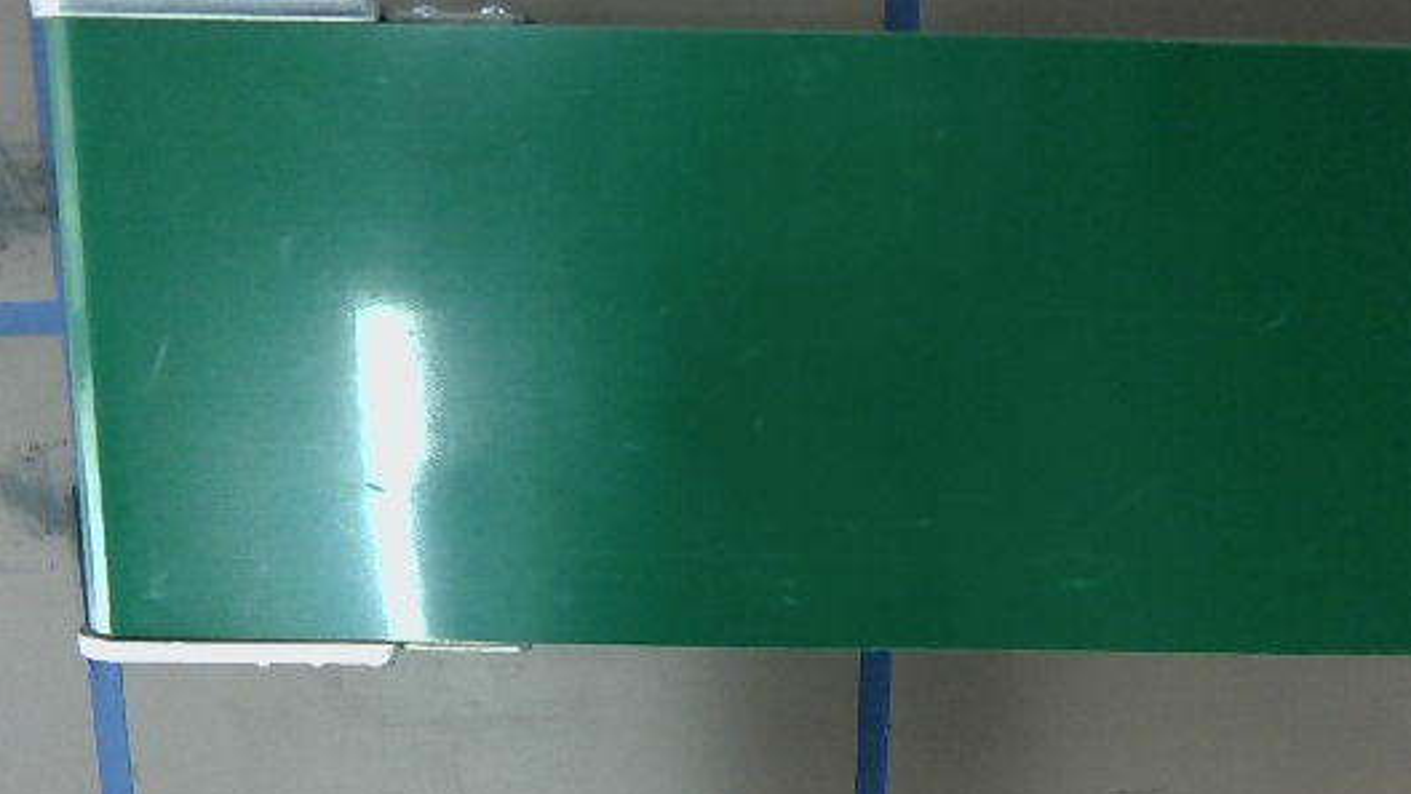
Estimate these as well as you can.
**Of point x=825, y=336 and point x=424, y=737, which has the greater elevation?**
point x=825, y=336

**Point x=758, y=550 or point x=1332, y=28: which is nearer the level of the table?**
point x=1332, y=28

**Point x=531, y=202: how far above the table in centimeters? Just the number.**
6.5

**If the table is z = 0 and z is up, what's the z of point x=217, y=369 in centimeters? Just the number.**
6.6

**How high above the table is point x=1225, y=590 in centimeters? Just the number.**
6.8

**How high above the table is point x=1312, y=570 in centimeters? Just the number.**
6.8

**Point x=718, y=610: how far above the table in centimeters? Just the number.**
6.8

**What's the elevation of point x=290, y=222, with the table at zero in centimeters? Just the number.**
6.6

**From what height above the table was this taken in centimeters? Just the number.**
36.8

